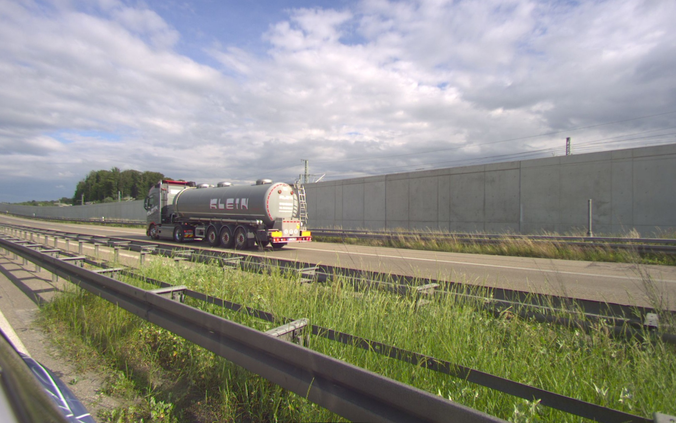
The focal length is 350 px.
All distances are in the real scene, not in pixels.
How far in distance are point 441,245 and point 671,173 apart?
11700 millimetres

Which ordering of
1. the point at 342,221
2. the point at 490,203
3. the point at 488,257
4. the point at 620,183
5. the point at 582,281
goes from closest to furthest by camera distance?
the point at 582,281, the point at 488,257, the point at 620,183, the point at 490,203, the point at 342,221

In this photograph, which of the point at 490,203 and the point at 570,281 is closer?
the point at 570,281

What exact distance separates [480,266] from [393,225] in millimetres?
16402

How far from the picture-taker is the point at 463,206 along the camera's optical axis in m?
24.4

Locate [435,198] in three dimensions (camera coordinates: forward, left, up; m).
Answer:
(25.81, -7.53, 0.82)

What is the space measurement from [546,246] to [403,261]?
7445 mm

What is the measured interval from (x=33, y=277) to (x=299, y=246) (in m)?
10.3

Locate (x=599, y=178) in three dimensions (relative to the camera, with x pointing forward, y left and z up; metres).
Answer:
(19.43, -14.74, 1.70)

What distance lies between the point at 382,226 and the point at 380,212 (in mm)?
1079

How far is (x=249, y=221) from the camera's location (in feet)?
53.7

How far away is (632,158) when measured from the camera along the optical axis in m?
18.5

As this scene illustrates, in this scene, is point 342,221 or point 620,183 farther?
point 342,221

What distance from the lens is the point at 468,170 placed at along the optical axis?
79.5ft

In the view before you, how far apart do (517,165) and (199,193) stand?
19562 millimetres

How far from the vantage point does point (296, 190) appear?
579 inches

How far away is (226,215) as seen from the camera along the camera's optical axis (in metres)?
18.3

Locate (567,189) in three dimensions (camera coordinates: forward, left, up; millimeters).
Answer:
(20412, -13637, 1177)

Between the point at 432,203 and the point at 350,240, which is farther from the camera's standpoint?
the point at 432,203

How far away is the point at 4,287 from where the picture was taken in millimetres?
7259

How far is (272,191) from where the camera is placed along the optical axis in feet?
51.7

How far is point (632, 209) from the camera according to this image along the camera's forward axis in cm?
1849

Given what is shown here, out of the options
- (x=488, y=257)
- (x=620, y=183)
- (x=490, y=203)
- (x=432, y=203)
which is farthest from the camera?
(x=432, y=203)
